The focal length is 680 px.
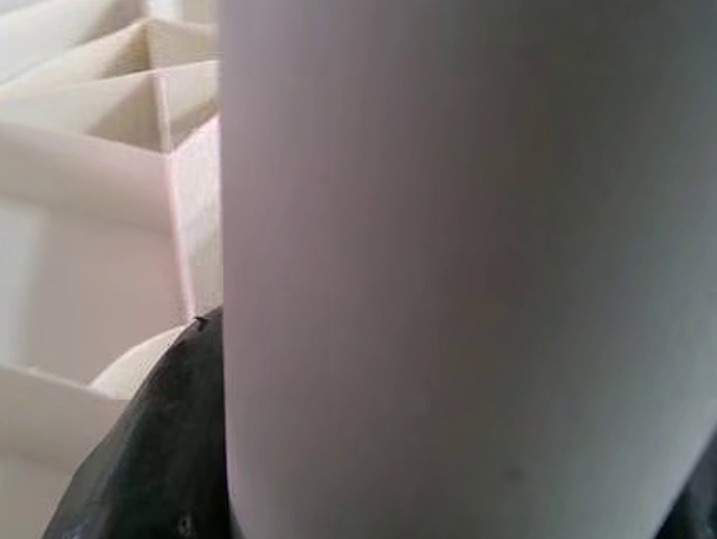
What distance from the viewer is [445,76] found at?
0.042 metres

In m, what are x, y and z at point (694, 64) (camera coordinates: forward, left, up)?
(0.041, -0.020, 0.012)

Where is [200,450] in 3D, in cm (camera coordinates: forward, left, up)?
(6.0, 1.4, -1.6)

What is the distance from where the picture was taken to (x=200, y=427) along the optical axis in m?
0.062

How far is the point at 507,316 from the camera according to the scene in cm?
4.9

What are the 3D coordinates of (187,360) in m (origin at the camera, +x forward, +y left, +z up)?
(0.068, 0.017, -0.009)

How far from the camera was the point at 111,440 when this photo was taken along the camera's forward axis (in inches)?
2.50

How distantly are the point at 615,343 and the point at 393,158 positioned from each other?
0.022 m

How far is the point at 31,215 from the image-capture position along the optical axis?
26.4 centimetres

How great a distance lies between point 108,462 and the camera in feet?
0.197

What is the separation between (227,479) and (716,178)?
4.5cm

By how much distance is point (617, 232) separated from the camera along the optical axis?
0.046m

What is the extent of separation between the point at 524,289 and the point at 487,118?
0.042 ft

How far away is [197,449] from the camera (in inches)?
2.38

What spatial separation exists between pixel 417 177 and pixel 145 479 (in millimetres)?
35

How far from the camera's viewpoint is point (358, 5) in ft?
0.141
